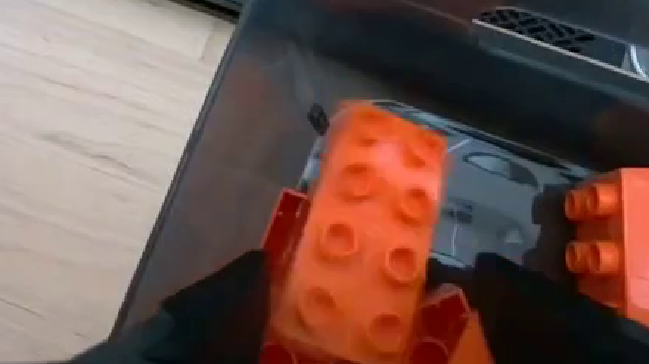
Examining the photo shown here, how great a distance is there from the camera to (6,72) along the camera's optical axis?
0.178 m

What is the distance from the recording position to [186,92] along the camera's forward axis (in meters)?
0.170

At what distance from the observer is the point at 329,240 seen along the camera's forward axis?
0.111m

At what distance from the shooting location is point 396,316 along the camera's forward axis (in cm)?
10.8

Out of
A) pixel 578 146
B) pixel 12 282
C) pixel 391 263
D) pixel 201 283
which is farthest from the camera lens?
pixel 12 282

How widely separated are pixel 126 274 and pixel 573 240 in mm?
149

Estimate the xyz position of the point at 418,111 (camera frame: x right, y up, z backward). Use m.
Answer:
(0.031, 0.024, -0.159)

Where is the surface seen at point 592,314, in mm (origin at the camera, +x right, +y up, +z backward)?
(41, -20, -72)

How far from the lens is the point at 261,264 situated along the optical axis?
3.63 inches

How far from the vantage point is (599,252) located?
128 millimetres

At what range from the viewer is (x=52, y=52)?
17.7 cm

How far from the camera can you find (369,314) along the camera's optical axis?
0.352ft

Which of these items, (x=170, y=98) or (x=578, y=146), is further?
(x=170, y=98)

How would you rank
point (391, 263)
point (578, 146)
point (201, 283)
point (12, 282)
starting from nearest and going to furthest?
1. point (201, 283)
2. point (391, 263)
3. point (578, 146)
4. point (12, 282)

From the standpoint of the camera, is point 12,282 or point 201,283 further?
point 12,282

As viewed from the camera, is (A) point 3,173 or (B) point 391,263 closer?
(B) point 391,263

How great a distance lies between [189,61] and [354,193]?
0.093 meters

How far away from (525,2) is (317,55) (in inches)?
3.22

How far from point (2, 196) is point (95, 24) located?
7.1cm

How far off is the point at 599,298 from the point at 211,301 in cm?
11.1

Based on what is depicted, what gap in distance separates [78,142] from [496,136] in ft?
0.478

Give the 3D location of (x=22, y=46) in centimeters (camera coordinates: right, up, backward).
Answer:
(-11.2, 5.1, -17.9)

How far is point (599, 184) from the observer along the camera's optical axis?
0.429 feet
